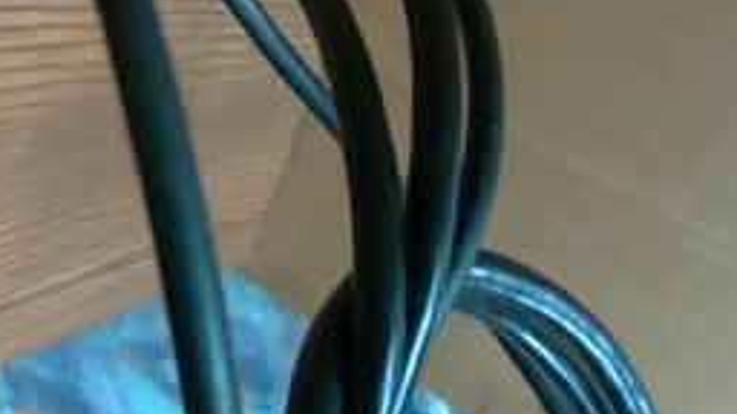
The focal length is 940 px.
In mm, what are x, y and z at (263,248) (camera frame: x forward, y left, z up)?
(807, 92, -37)

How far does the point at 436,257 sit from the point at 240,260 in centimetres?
71.6

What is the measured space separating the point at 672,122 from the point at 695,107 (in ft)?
0.06

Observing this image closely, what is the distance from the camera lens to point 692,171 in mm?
664

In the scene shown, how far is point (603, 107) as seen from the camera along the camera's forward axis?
0.68 m

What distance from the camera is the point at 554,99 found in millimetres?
692

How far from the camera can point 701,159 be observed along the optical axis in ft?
2.16

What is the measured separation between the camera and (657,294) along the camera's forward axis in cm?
68.5

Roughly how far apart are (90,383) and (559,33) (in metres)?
0.57

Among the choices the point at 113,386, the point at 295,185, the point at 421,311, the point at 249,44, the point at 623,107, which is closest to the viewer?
the point at 421,311

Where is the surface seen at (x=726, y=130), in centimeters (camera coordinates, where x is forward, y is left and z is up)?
(65.0, -23.7, 4.9)

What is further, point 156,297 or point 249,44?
point 156,297

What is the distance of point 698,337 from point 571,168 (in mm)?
150

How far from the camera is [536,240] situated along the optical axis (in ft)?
2.34

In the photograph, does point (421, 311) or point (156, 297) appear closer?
point (421, 311)

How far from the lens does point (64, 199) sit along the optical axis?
51.9 cm

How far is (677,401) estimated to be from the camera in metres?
0.69

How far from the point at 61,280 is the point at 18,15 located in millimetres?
188

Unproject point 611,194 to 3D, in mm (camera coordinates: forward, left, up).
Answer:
(687, -172, 8)

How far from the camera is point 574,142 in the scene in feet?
2.27

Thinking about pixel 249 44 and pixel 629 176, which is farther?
pixel 629 176

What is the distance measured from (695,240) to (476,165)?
607mm

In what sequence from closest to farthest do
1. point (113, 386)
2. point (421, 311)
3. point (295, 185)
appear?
point (421, 311)
point (295, 185)
point (113, 386)
